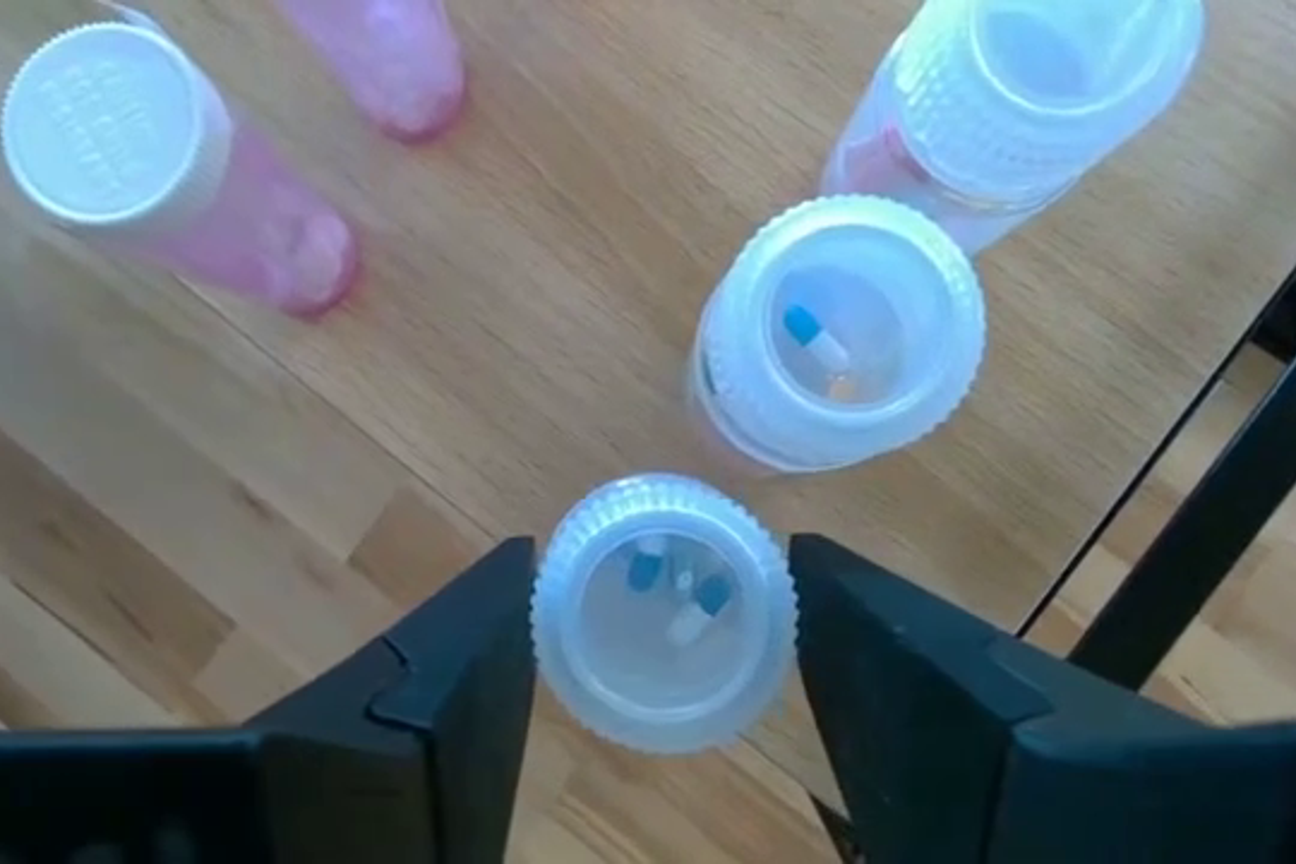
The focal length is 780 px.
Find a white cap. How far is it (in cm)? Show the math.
Location: (668, 694)
Edges: (664, 476), (664, 752)
Size in pixels = 752 - 476 = 276 px
Actual size ≈ 3.4 cm
Distance from the camera = focal length × actual size / size in pixels = 780 × 3.4 / 276 = 9.6 cm
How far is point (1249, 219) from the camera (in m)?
0.298
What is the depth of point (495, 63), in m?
0.309
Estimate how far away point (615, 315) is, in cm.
30.2
